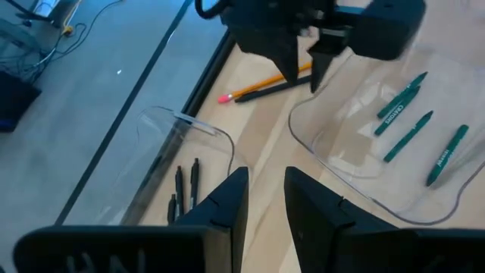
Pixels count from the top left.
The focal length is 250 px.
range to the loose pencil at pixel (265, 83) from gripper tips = 13.2 inches
